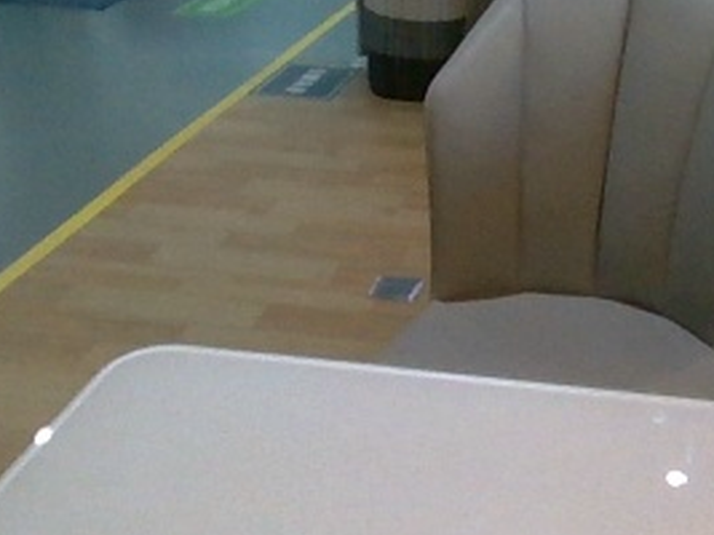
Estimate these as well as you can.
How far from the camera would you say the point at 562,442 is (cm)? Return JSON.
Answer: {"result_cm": 73.3}
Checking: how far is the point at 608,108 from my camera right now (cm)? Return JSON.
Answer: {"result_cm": 134.7}
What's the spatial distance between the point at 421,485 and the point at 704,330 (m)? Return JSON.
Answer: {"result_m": 0.800}
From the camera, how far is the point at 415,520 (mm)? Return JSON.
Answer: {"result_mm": 666}
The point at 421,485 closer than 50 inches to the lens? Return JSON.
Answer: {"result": true}
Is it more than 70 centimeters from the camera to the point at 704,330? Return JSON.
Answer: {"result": true}
